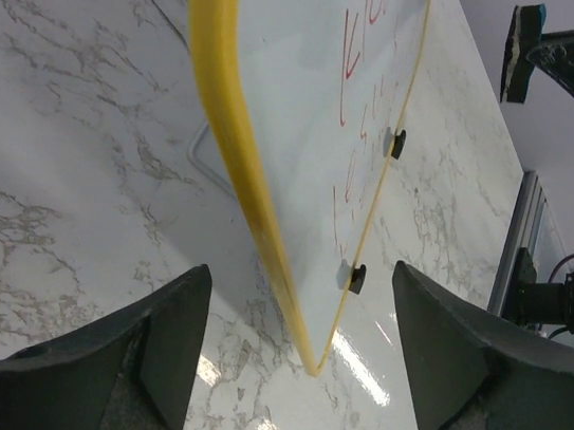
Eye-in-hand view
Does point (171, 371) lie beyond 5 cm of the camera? yep
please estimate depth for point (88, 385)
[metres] Approximately 0.067 m.
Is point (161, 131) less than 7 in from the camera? nope
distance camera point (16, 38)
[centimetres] It's 20.7 cm away.
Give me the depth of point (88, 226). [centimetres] The camera is 21.8 cm from point (88, 226).
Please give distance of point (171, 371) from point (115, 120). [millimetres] My estimate is 172 mm.
